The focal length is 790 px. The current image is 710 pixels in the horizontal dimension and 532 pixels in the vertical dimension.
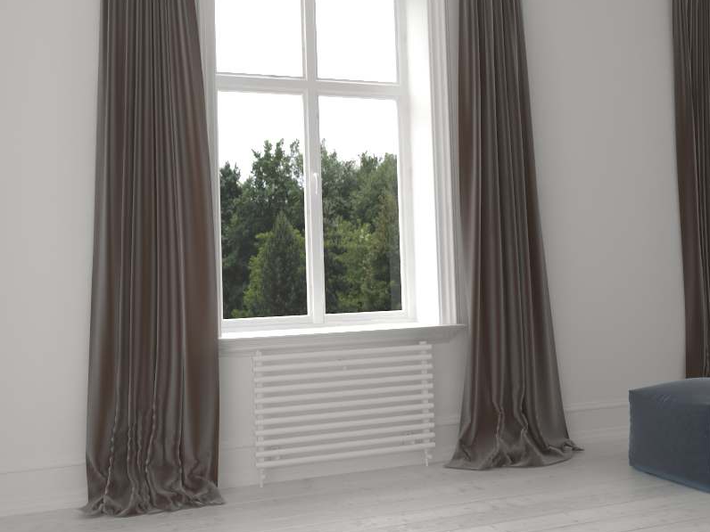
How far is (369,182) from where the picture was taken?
4299mm

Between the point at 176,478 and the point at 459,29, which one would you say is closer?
the point at 176,478

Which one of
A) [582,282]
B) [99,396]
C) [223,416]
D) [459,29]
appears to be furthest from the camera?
[582,282]

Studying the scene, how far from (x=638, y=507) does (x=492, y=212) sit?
155 centimetres

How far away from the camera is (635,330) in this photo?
4.43 m

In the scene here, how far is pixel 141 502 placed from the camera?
10.8ft

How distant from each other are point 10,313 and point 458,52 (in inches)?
96.5

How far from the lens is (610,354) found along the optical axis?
4.37 m

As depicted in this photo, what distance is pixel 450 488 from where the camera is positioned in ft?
11.4

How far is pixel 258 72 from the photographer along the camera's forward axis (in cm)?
411

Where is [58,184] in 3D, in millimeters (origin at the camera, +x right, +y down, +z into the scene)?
(-1282, -356, 3436)

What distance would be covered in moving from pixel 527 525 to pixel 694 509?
2.22 feet

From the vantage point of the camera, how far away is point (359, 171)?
14.0 ft

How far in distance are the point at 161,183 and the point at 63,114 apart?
521 mm

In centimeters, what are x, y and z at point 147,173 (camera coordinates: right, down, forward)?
(-90, -40, 344)

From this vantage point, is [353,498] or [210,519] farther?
[353,498]

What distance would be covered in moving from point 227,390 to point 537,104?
2.22 meters

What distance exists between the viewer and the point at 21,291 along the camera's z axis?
11.1ft

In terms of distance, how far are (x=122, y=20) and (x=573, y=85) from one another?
2.40 m

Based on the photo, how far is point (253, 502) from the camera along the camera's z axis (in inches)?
133

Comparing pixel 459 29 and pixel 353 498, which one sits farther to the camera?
pixel 459 29

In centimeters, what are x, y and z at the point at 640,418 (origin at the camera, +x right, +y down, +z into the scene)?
(128, 68, 354)

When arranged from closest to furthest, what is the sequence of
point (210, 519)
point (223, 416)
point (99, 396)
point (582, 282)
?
point (210, 519), point (99, 396), point (223, 416), point (582, 282)
